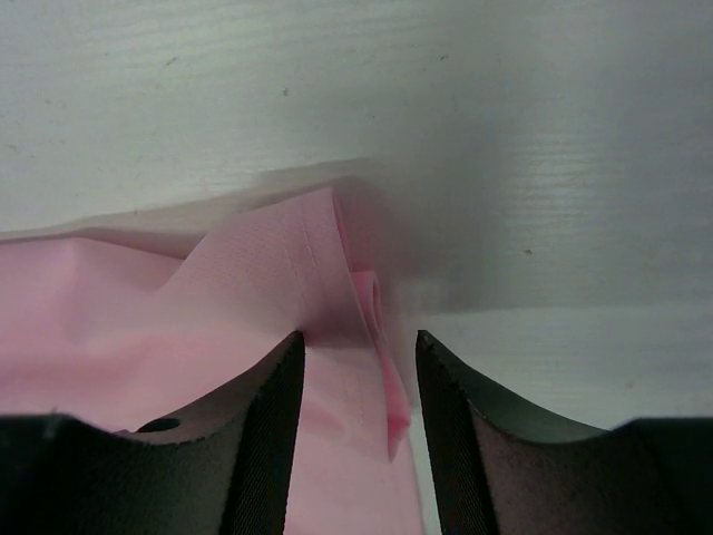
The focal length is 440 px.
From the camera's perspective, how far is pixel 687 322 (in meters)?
0.14

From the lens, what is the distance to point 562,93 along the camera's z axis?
109 millimetres

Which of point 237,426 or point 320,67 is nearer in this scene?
point 237,426

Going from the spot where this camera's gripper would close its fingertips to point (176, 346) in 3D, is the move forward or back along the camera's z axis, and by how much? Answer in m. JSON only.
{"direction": "forward", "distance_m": 0.031}

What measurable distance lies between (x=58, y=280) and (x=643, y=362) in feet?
0.74

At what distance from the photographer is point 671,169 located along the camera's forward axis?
0.11 metres

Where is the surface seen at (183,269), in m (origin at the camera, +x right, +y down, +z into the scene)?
(-0.065, -0.002, 0.155)

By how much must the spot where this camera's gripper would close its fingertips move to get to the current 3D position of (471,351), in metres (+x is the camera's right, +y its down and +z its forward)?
(0.041, 0.011, 0.015)

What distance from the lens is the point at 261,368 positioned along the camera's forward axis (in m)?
0.11

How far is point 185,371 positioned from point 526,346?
0.14 meters

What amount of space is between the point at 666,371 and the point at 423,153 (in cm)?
11.6

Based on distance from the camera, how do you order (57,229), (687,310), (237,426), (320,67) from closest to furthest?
(237,426) → (320,67) → (687,310) → (57,229)

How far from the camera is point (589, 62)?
4.08 inches

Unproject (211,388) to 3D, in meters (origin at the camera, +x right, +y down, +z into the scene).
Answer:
(-0.068, 0.050, 0.191)

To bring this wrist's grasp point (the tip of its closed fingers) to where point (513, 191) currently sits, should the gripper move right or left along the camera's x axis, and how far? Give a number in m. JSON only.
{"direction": "right", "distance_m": 0.044}

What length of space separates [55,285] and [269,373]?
0.428 feet

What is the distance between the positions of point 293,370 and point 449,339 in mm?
66

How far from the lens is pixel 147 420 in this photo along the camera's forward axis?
0.21 meters

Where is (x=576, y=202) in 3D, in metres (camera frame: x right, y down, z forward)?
(0.060, -0.021, 0.124)

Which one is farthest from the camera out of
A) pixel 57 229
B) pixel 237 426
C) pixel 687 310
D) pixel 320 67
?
pixel 57 229

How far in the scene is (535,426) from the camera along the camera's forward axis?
0.07m

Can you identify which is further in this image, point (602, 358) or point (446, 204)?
point (602, 358)

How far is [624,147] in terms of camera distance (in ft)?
0.37

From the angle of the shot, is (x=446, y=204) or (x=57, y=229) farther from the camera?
(x=57, y=229)

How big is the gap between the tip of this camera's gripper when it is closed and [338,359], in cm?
2.0

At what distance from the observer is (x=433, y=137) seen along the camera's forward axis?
0.12 meters

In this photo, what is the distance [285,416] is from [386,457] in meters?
0.10
